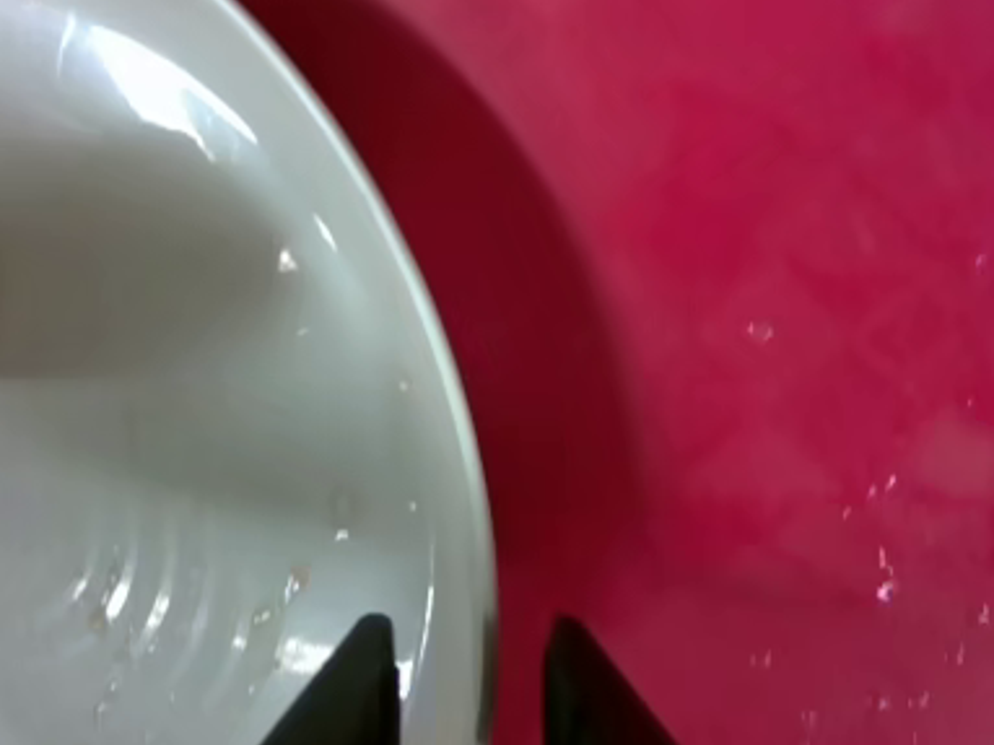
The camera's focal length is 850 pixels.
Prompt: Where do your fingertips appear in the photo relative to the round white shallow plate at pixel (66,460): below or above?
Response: below

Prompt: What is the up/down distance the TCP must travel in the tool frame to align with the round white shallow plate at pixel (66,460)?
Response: up by 0.3 centimetres

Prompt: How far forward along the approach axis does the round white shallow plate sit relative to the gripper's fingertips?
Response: approximately 3.5 centimetres

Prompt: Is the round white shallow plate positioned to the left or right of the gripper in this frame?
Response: left

